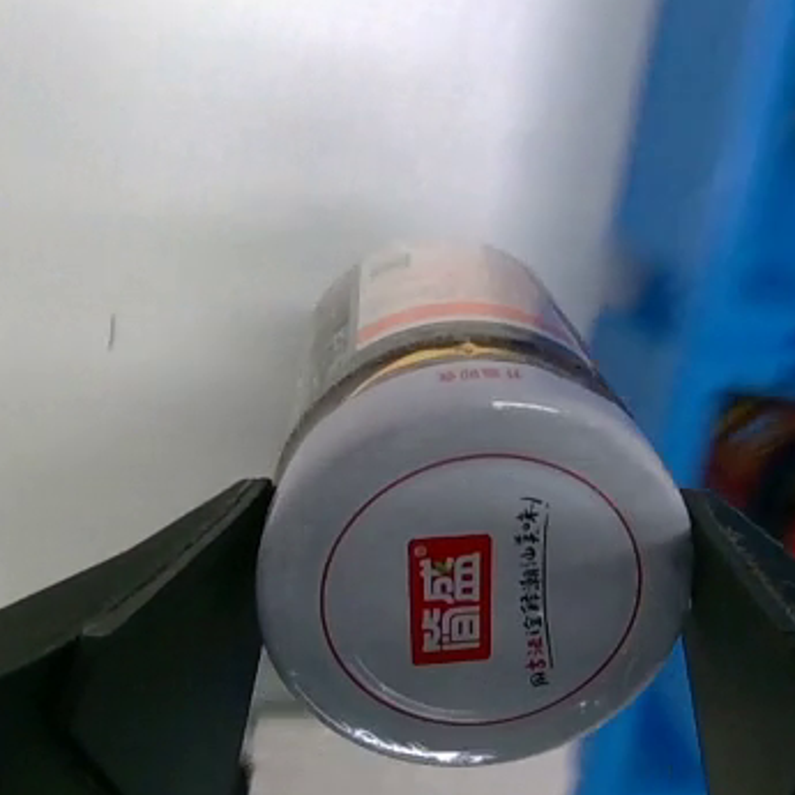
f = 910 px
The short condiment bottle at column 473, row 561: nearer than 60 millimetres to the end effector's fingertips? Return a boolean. True
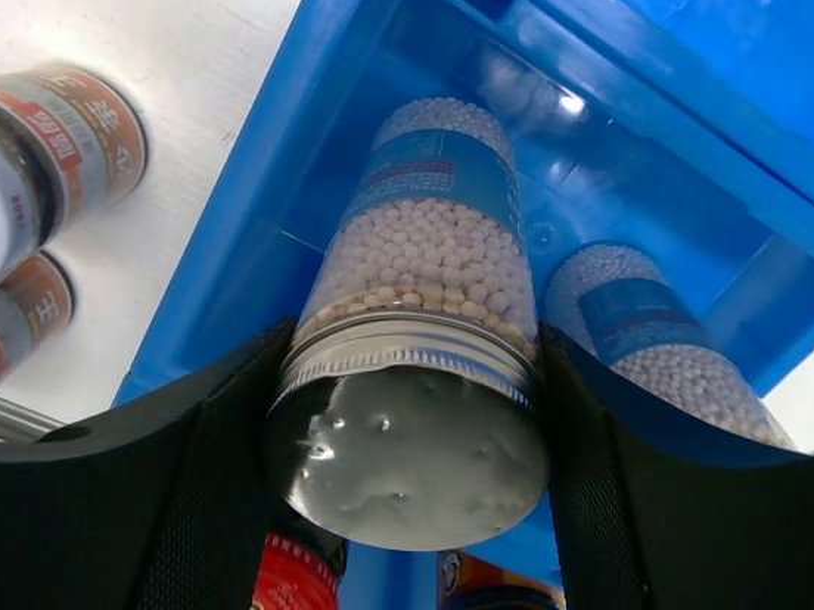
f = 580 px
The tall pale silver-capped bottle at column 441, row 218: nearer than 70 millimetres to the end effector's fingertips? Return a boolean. True
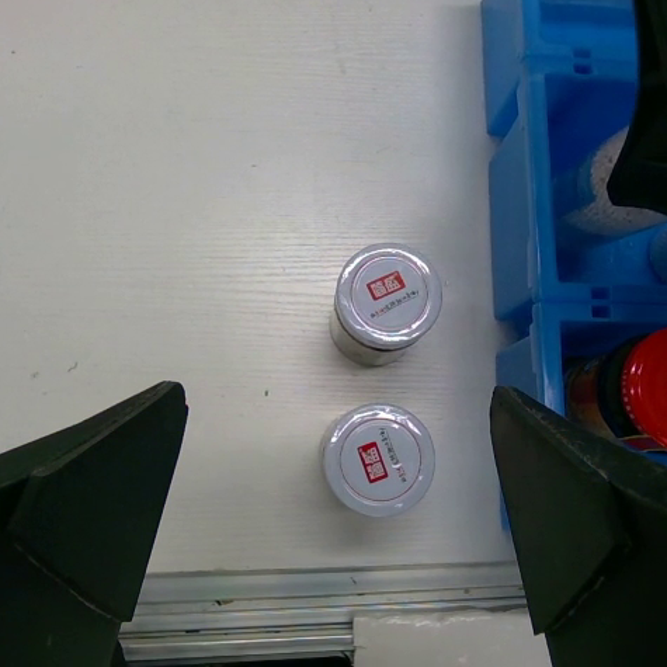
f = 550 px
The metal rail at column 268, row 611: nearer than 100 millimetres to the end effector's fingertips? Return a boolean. False
